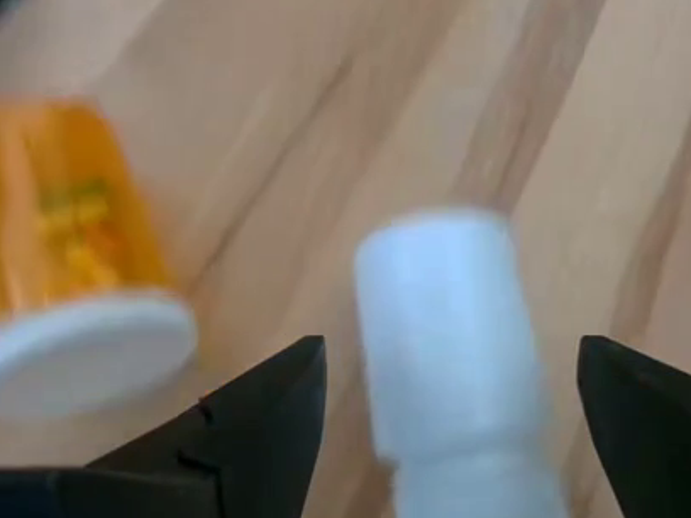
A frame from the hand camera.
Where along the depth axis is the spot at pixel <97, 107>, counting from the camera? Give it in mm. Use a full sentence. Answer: The distance from the camera to the spot at pixel <97, 107> is 183 millimeters.
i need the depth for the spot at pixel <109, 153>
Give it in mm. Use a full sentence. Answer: The estimated depth of the spot at pixel <109, 153> from the camera is 148 millimeters.
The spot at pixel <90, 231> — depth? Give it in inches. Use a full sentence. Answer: Relative to the camera, the spot at pixel <90, 231> sits at a depth of 5.0 inches.
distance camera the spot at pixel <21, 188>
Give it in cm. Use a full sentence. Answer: From the lens, the spot at pixel <21, 188> is about 13.0 centimeters away.
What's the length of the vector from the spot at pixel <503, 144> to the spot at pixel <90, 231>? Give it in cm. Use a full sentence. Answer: distance from the spot at pixel <503, 144> to the spot at pixel <90, 231> is roughly 12.1 centimeters
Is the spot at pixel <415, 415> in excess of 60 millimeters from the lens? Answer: Yes.
